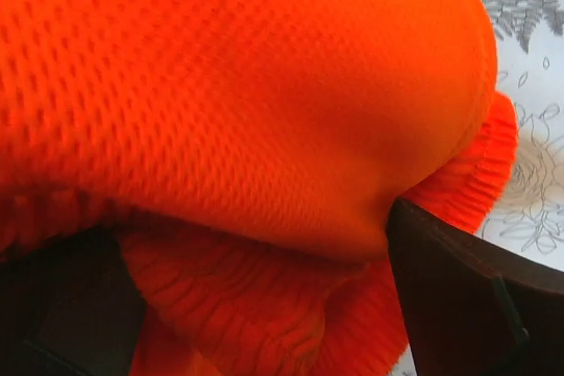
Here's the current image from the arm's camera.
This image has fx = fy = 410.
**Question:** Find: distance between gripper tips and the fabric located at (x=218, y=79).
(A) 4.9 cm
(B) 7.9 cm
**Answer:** (B) 7.9 cm

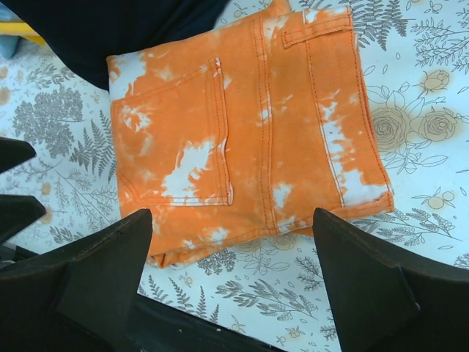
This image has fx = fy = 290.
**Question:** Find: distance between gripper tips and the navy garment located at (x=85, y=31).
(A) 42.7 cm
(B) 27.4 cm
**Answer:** (B) 27.4 cm

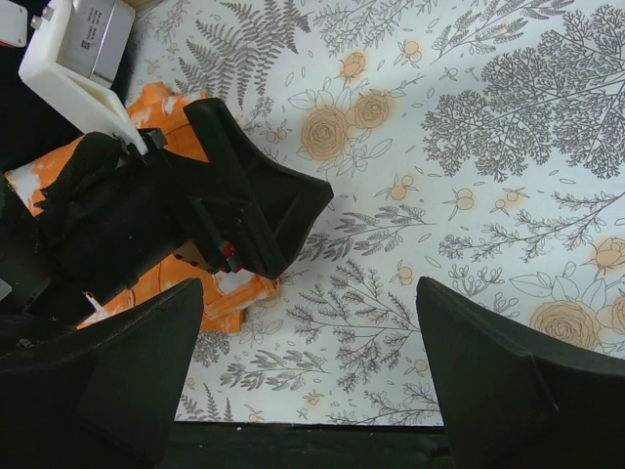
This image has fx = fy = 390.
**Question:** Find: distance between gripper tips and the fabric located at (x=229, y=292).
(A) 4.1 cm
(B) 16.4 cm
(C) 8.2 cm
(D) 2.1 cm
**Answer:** (B) 16.4 cm

